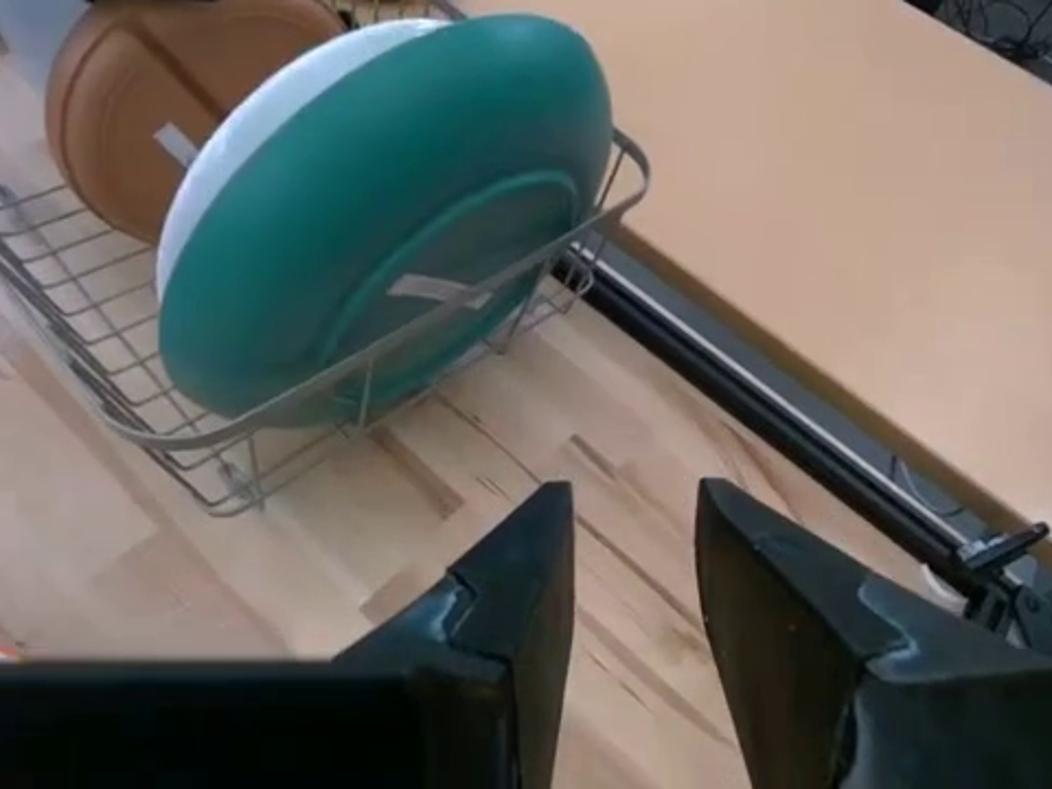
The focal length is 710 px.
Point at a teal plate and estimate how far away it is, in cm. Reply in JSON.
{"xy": [432, 167], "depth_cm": 25.6}
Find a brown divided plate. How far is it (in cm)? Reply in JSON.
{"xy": [165, 62], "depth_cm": 35.9}
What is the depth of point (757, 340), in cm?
57.7
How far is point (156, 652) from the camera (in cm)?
35.1
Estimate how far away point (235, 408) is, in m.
0.30
